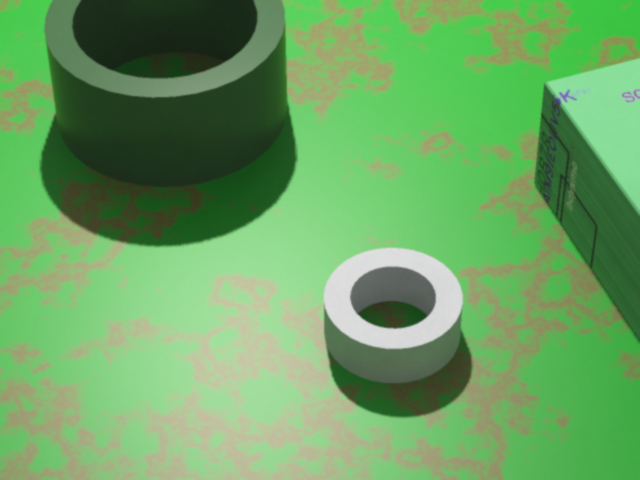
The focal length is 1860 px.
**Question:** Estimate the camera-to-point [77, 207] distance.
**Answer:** Depth: 753 millimetres.

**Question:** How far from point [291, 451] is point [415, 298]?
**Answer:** roughly 85 millimetres

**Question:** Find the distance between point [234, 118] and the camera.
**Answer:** About 748 millimetres.

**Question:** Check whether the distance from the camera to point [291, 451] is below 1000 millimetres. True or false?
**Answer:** true

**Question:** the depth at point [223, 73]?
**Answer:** Point [223, 73] sits about 738 millimetres away.

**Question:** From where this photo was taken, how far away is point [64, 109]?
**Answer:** About 762 millimetres.

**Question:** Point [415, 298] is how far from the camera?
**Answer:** About 710 millimetres from the camera.

